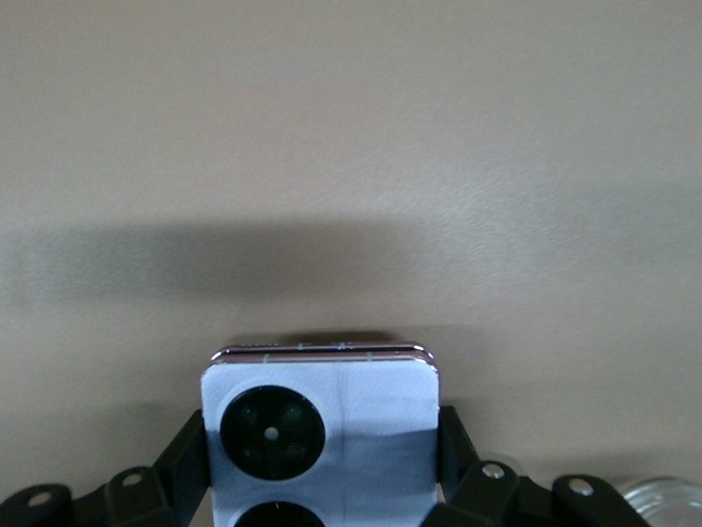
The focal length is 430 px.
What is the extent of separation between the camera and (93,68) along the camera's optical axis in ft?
0.526

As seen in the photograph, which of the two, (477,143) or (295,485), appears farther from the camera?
(477,143)

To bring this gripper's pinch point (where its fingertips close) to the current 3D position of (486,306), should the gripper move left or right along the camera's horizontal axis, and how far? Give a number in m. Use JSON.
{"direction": "right", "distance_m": 0.062}

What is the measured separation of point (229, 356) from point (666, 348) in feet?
0.539

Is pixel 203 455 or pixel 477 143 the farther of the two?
pixel 477 143

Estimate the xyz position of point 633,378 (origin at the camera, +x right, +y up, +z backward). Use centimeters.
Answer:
(10.9, -4.4, -16.4)

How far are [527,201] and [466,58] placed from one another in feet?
0.194

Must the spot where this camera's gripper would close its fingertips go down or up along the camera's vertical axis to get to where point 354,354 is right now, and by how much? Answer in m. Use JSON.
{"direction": "up", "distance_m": 0.032}

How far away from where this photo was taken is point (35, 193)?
162mm

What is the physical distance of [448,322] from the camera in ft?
0.537

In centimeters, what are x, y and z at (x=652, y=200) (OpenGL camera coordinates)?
(11.5, 2.5, -16.2)

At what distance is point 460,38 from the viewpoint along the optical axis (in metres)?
0.160

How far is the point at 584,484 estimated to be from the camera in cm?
9.9

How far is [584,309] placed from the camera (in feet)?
0.537

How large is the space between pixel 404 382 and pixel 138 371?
10.4cm

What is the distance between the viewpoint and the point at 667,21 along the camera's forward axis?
160 mm

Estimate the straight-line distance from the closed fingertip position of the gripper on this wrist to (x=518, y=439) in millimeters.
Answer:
76

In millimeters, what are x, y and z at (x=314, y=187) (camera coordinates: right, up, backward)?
(-15, 30, -162)

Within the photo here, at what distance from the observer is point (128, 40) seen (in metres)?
0.160

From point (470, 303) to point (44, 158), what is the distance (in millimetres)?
173

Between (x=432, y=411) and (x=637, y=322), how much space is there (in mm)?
94

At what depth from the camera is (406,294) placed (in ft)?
0.535

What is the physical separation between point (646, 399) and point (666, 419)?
0.012m

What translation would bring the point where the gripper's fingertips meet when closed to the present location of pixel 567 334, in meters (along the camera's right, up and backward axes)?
(0.094, 0.033, 0.000)
